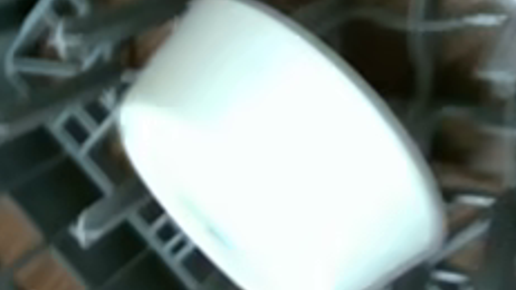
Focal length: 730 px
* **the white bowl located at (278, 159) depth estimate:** 23.0 centimeters.
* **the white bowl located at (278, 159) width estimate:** 10.8 centimeters.
